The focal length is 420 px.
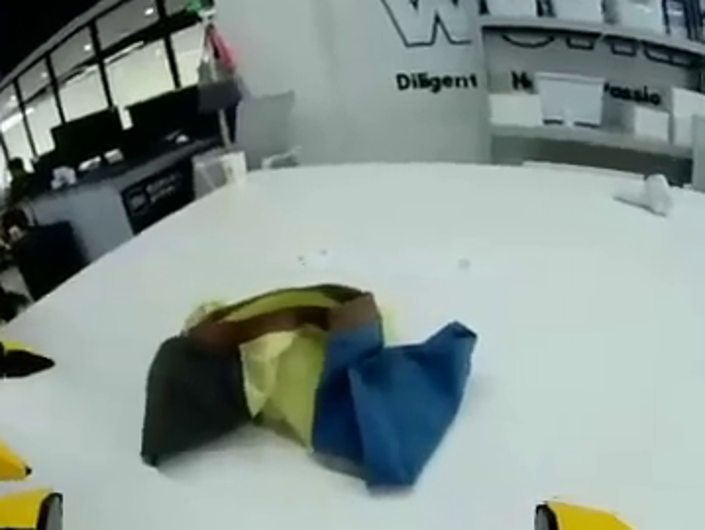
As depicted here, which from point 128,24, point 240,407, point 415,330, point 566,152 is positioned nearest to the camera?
point 240,407

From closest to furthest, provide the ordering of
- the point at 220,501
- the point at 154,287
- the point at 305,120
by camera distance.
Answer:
1. the point at 220,501
2. the point at 154,287
3. the point at 305,120

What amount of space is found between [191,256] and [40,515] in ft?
2.149

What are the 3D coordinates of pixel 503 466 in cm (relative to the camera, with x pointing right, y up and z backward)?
(11.4, -14.0, -26.1)

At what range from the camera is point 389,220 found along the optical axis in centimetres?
71.2

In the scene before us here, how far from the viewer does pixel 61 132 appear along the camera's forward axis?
2245 mm

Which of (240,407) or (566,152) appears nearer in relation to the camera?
(240,407)

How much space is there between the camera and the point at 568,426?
28.3 cm

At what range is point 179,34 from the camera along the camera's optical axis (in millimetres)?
3217

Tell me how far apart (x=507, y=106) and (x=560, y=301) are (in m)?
1.755

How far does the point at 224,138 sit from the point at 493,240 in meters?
2.444

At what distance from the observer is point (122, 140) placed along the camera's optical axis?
2.672 m

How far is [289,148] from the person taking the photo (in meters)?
2.382

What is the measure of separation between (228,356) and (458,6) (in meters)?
2.663

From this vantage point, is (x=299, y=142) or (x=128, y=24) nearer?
(x=299, y=142)

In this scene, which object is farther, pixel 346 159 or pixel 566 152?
pixel 346 159

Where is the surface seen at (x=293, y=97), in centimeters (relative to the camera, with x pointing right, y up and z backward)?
(-31.7, 99.9, -230.6)

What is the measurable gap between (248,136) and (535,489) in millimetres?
2549

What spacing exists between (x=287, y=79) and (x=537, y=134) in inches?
61.93

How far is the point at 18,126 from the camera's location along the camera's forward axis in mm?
4200

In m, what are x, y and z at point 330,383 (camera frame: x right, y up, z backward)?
(-0.014, -0.085, -0.290)

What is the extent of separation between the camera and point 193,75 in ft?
11.075

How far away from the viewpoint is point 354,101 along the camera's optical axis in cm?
266.0
